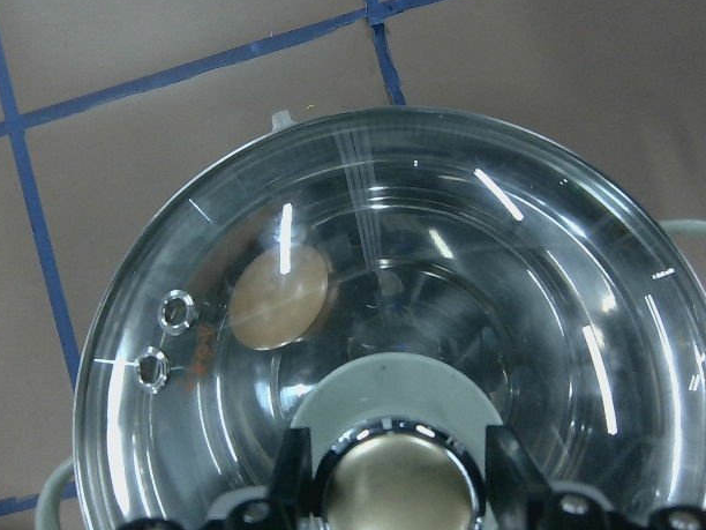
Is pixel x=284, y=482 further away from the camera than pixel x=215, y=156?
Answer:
no
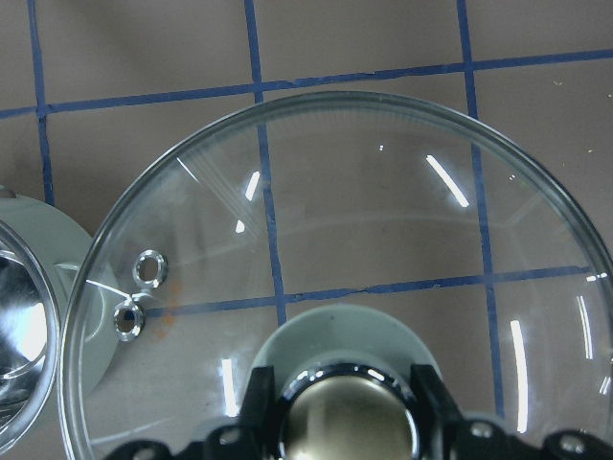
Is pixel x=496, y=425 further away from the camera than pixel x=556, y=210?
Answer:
no
